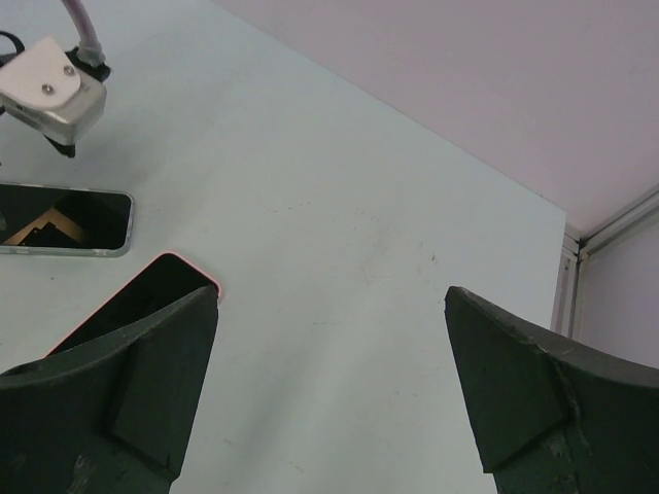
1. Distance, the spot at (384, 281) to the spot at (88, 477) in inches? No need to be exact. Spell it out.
Sixteen inches
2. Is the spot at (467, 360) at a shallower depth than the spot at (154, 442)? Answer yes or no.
No
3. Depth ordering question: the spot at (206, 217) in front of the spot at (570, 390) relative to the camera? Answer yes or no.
No
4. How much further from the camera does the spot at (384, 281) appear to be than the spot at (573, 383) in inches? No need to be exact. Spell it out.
Sixteen inches
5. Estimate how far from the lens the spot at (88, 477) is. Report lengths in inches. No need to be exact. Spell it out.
Three inches
